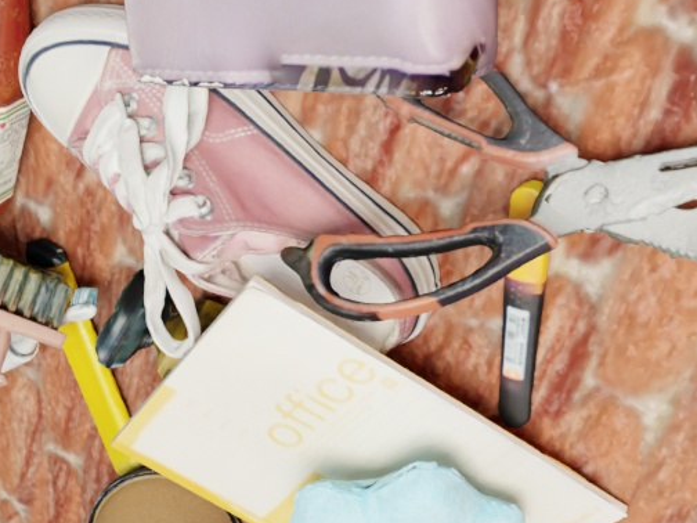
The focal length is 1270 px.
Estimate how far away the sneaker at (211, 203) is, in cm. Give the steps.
Edge pixels: (41, 21), (402, 342)
True size across the view ~ 22.4 cm
Size in the image = sqrt((402 - 41)**2 + (342 - 21)**2) = 483 px
Distance from the camera = focal length * true size / size in the image = 1270 * 22.4 / 483 = 58.9 cm
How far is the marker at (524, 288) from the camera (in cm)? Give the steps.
Edge pixels: (532, 179), (516, 428)
True size across the view ~ 11.1 cm
Size in the image = sqrt((532 - 516)**2 + (428 - 179)**2) = 250 px
Distance from the camera = focal length * true size / size in the image = 1270 * 11.1 / 250 = 56.4 cm
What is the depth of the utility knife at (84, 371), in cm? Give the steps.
Edge pixels: (39, 237), (132, 469)
True size across the view ~ 14.6 cm
Size in the image = sqrt((132 - 39)**2 + (469 - 237)**2) = 250 px
Distance from the camera = focal length * true size / size in the image = 1270 * 14.6 / 250 = 74.2 cm
